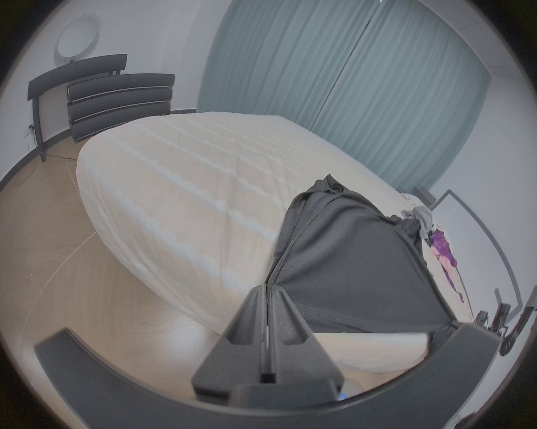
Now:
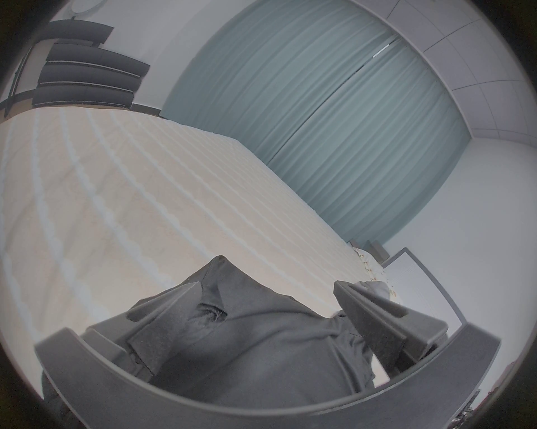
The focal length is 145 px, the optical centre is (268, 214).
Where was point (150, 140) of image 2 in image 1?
[250, 129]
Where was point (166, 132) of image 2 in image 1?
[249, 123]
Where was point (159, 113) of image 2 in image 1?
[195, 114]
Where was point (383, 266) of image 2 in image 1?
[431, 209]
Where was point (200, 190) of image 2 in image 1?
[297, 152]
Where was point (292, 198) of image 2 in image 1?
[341, 155]
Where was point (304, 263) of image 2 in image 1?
[365, 190]
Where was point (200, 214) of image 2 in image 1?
[307, 163]
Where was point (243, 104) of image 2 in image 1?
[272, 85]
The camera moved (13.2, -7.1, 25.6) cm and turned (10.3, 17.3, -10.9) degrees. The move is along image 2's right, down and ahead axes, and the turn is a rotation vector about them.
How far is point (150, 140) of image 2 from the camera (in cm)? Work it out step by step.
In image 1: (250, 129)
Lens distortion: too large to triangulate
Depth ≈ 28.4 cm
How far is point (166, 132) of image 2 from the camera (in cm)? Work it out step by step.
In image 1: (249, 123)
Lens distortion: too large to triangulate
Depth ≈ 37.8 cm
